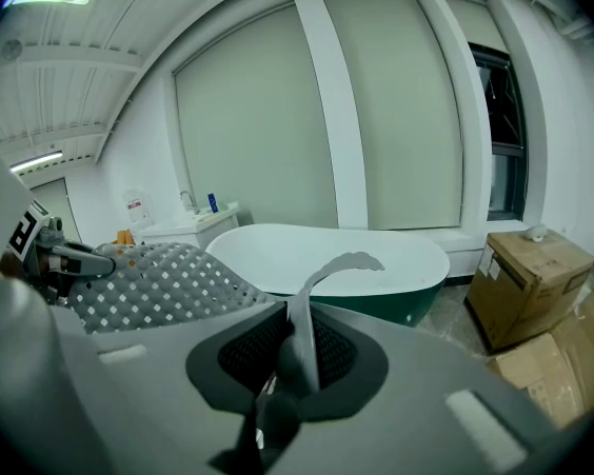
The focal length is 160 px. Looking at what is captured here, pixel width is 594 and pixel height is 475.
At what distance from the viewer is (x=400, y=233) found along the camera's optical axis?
787 mm

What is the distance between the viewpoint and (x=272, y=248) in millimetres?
1020

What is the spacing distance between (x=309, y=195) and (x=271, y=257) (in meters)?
0.509

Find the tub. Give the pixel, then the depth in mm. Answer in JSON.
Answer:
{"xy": [328, 250], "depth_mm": 948}

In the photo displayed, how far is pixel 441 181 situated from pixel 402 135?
1.270 feet

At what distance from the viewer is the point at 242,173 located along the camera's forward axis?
3.818 feet

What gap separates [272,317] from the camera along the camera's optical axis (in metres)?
0.091

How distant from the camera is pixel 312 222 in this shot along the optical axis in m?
1.185

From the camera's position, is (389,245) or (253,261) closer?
(389,245)

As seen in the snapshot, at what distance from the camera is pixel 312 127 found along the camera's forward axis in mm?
919

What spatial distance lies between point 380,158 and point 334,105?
0.419 m

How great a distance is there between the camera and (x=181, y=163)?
121.3 cm

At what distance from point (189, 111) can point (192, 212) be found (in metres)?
0.958

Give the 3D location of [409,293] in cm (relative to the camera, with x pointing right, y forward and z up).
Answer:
(33.5, 40.9, -17.1)

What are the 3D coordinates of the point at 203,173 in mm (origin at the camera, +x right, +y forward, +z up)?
(-840, 1244, 569)

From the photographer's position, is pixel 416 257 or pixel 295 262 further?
pixel 295 262

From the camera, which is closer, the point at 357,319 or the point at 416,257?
the point at 357,319

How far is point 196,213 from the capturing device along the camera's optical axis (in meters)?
1.190
